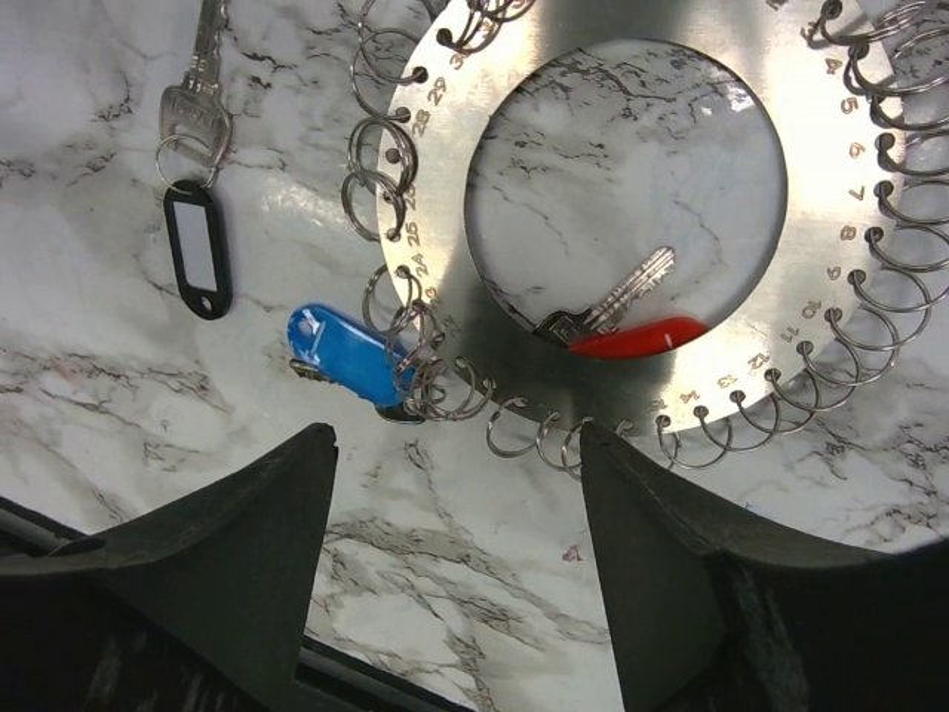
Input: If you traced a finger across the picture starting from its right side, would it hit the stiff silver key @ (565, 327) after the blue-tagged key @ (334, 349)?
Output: no
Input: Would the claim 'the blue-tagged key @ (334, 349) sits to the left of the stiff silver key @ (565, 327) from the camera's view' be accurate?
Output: yes
